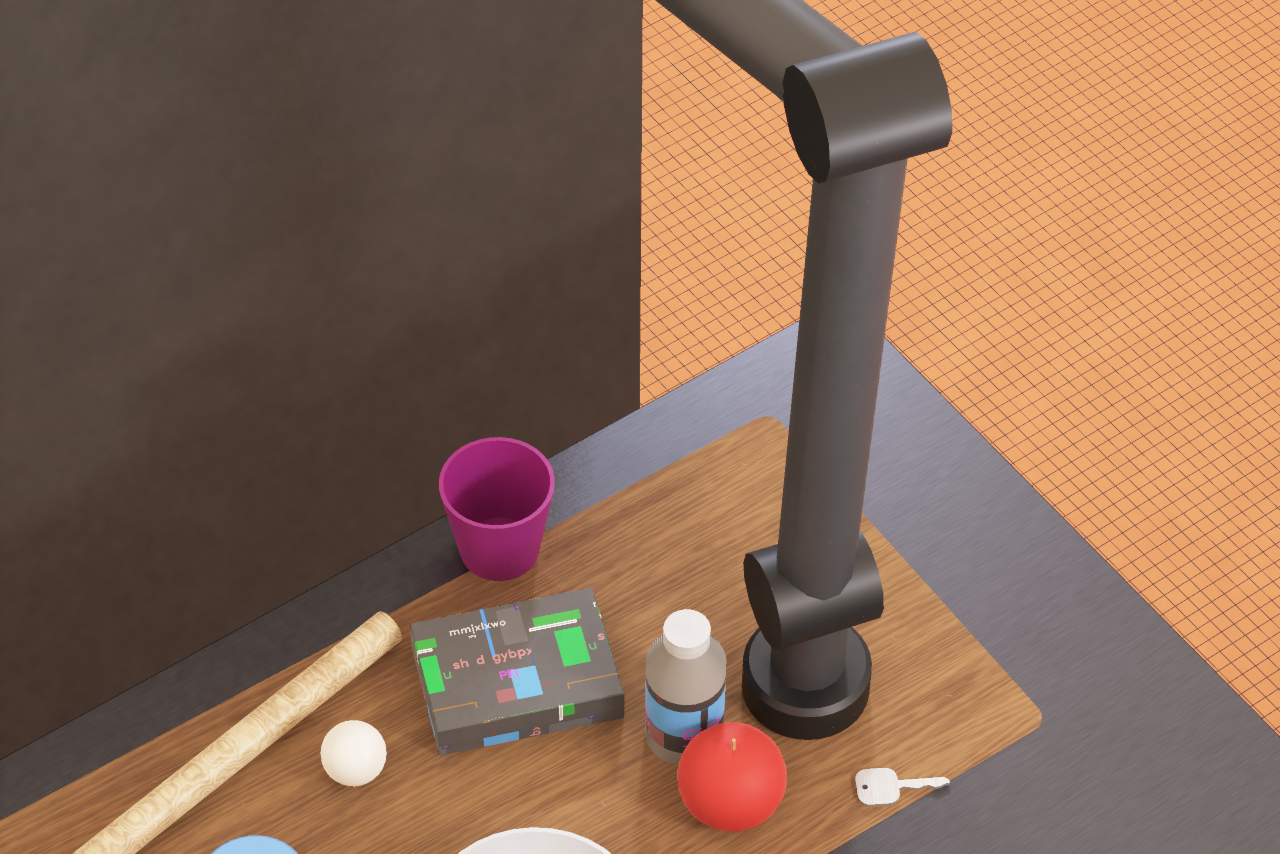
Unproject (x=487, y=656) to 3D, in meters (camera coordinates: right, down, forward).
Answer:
(-0.101, 0.153, 2.269)

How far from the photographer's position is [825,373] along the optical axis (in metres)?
1.977

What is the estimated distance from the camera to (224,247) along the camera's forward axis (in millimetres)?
2484

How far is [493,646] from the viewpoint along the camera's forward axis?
2274 mm

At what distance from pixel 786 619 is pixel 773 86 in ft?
1.445

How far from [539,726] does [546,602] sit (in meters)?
0.090

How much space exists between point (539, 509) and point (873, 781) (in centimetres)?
28.8

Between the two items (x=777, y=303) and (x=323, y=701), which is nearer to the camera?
(x=323, y=701)

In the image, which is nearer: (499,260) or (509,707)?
(509,707)

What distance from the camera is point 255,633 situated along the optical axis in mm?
2316

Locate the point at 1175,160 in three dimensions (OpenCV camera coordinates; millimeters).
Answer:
(586, -292, 3731)

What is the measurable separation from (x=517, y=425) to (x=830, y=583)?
2.499 ft

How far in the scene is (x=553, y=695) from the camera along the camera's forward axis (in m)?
2.250

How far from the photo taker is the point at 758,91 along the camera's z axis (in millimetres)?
3794

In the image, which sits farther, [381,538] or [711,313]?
[711,313]

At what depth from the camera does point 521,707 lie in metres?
2.244

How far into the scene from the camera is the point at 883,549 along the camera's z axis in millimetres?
2363
